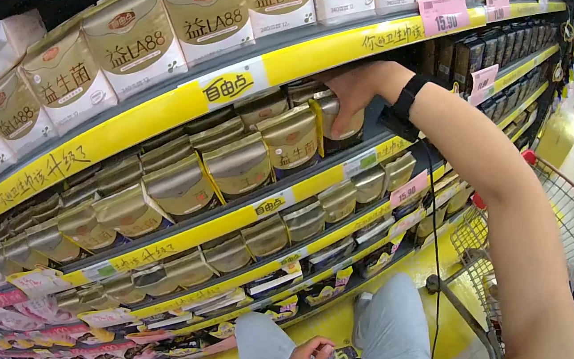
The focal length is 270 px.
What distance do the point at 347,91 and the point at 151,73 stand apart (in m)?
0.284

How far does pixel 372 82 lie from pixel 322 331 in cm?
112.7

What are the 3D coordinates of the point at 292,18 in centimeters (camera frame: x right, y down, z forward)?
(1.0, -20.0, 29.9)

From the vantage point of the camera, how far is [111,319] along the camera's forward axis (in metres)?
0.556

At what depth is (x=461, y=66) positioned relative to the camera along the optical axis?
0.532 metres

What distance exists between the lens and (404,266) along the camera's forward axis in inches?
47.30

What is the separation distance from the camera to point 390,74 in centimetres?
34.5

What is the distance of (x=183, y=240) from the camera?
447 millimetres

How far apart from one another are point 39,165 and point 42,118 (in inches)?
2.33

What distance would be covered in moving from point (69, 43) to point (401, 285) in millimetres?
801

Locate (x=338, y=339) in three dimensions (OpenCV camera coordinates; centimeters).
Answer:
(22.5, 67.5, 98.9)

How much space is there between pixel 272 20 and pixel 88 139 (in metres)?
0.267

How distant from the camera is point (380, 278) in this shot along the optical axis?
1.046m

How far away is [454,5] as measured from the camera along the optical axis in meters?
0.338

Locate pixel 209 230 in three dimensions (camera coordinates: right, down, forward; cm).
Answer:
(-13.4, 9.1, 45.8)

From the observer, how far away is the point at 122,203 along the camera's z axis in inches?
13.27

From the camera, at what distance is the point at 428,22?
0.338 m
